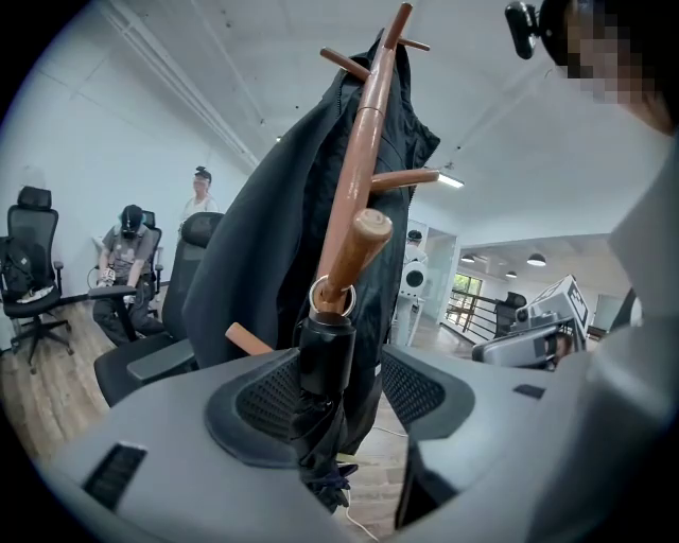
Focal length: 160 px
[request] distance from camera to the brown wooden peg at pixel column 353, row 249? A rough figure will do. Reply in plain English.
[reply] Maybe 7 cm.
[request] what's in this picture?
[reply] a brown wooden coat stand with dark clothing hanging on it, seen up close through a fisheye camera in a bright room with office chairs and a few people.
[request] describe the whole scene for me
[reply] this is a wide fisheye view of a bright indoor space with white walls and a wood-look floor, with grey gripper parts along the bottom edge. a wooden coat stand holding dark clothing fills the middle, with black office chairs to the left and a railing further back on the right. one person in a cap sits on the left, another stands behind, and someone with a blurred face is close to the camera at the top right.
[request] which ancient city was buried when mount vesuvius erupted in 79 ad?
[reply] pompeii was buried in that eruption, along with nearby herculaneum.
